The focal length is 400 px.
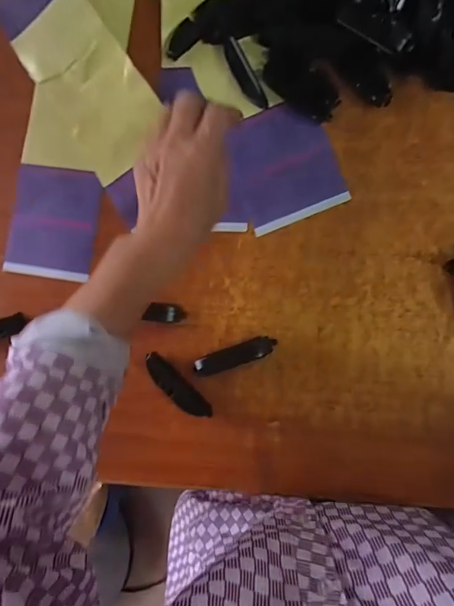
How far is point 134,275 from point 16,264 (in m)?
0.199

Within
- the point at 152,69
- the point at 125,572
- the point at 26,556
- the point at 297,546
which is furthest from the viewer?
the point at 125,572

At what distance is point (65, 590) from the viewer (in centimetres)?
23.6

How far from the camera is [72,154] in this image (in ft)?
1.358

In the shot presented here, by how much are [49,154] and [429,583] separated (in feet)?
1.575

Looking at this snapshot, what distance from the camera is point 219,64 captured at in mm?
400

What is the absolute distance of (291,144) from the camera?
1.275 feet

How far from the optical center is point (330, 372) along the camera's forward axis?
37.3 cm

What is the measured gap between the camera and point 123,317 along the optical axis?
0.288m

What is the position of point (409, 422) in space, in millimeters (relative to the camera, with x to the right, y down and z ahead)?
(165, 109, 362)

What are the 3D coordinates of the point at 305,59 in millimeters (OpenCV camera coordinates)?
(74, -229, 377)

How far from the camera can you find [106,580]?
2.726ft

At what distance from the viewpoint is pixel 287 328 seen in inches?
15.03

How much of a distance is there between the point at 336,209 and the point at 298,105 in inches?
4.19

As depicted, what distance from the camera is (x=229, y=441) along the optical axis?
1.257 feet

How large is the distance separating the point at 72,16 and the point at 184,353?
1.164ft

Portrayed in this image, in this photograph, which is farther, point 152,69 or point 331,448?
point 152,69

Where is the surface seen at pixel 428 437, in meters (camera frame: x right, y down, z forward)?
(0.181, 0.121, 0.359)

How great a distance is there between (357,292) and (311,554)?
0.712 feet

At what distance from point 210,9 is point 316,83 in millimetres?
129

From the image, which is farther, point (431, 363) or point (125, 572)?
point (125, 572)

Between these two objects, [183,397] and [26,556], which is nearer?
[26,556]

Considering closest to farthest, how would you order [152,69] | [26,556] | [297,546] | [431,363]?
[26,556] < [297,546] < [431,363] < [152,69]
